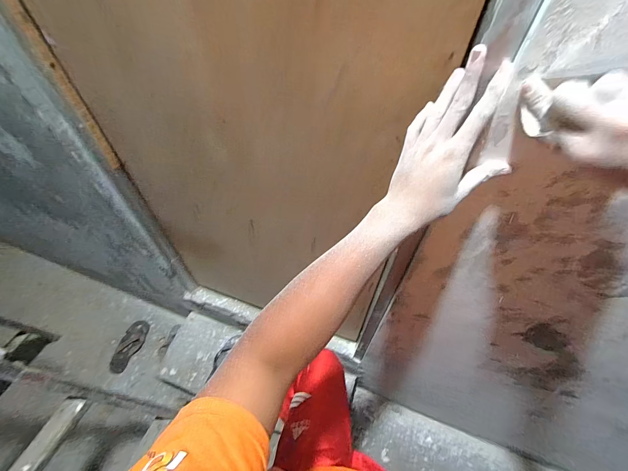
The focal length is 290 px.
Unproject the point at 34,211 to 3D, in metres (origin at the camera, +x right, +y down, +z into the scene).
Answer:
(-1.021, -0.086, 1.073)

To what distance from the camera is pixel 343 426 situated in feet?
2.27

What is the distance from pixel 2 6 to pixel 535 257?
2.983 feet

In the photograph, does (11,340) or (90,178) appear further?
(11,340)

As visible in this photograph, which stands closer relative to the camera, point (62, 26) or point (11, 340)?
point (62, 26)

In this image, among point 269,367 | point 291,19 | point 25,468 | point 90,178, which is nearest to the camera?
point 269,367

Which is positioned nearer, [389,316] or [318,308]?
[318,308]

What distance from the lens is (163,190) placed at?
868mm

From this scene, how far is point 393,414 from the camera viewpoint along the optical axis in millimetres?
1294

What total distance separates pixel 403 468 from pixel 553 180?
132.8 centimetres

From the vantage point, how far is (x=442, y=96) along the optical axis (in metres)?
0.34

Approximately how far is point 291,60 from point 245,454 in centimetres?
47.3

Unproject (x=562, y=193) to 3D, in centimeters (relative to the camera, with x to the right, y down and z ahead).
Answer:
(28.9, -4.8, 34.3)

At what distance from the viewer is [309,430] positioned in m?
0.65

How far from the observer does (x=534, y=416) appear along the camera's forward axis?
0.78 metres

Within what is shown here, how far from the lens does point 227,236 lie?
96.1 centimetres

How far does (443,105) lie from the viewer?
1.101ft

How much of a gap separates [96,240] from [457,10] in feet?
4.06

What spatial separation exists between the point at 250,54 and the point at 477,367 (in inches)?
33.20

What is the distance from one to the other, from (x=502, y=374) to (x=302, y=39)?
0.86 metres

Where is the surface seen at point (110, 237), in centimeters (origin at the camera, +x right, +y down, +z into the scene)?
(-70.8, 0.8, 102.1)

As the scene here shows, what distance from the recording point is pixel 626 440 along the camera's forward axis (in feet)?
2.39

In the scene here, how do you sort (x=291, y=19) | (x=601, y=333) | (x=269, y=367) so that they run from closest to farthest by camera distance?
(x=269, y=367)
(x=291, y=19)
(x=601, y=333)
